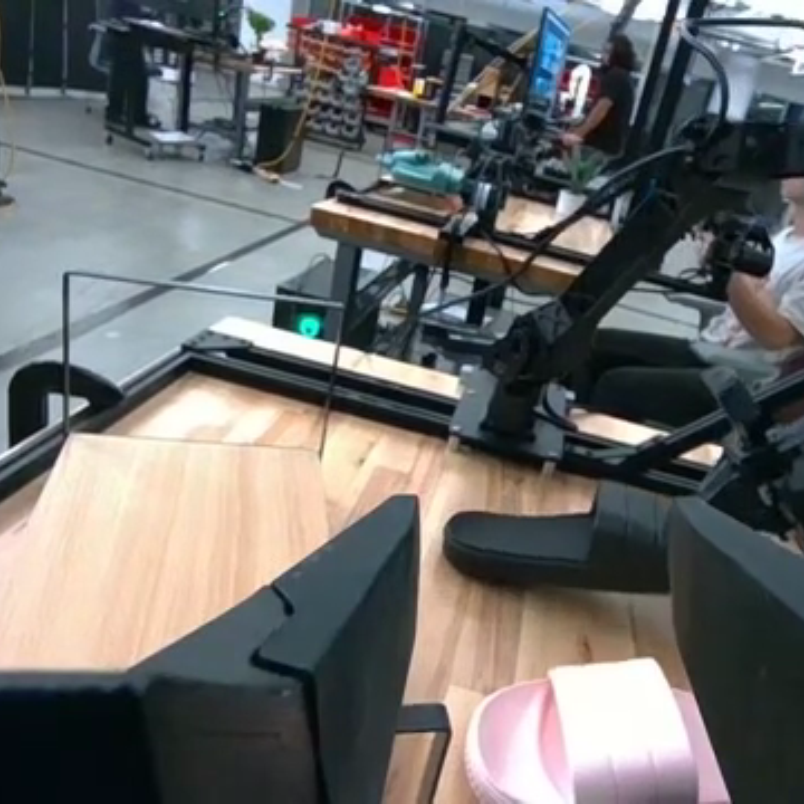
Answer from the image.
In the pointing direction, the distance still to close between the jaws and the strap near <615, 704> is 25.1 cm.
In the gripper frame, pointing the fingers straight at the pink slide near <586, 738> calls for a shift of 4.5 cm to the right and 26.5 cm down.
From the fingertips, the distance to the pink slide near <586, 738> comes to 35.3 cm.
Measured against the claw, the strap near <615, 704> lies right.
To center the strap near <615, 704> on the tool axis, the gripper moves 6.5 cm to the right and 26.0 cm down.
